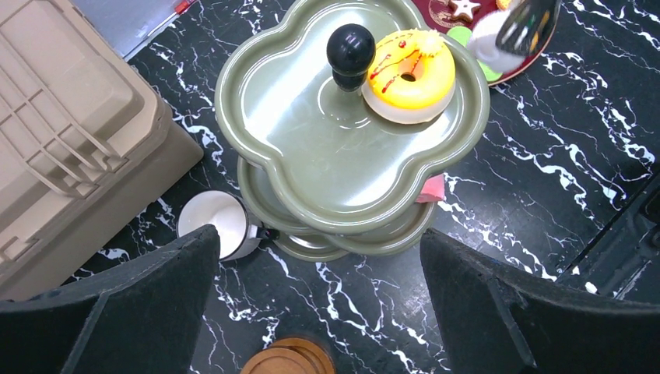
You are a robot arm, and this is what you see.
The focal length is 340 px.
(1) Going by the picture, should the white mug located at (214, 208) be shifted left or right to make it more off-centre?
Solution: left
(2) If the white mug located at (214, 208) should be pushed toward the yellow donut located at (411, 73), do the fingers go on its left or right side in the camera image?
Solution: left
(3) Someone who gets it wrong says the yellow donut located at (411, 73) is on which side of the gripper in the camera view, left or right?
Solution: left
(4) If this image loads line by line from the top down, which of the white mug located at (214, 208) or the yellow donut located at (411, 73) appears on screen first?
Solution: the yellow donut
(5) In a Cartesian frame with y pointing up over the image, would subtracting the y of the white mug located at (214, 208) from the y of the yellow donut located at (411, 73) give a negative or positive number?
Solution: positive
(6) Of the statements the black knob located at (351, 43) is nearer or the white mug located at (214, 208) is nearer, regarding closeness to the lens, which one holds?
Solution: the black knob is nearer
